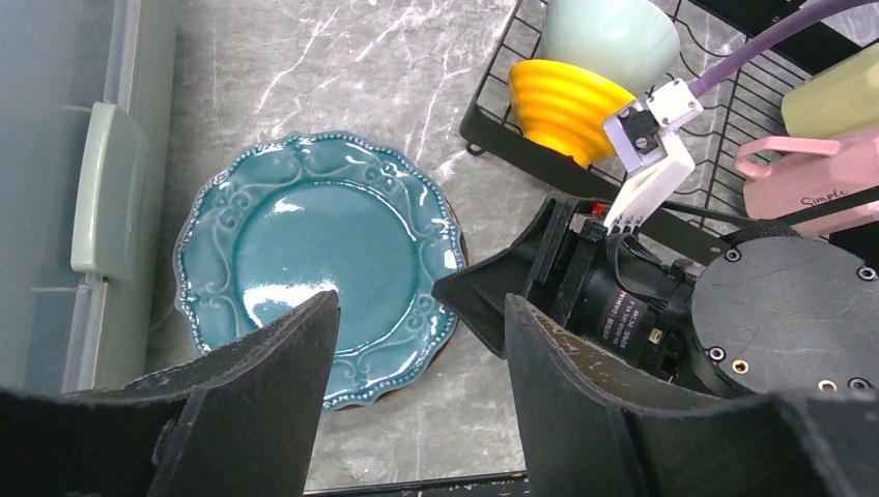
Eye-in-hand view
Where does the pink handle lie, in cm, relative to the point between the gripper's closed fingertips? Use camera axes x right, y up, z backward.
(33.1, 10.6, -22.8)
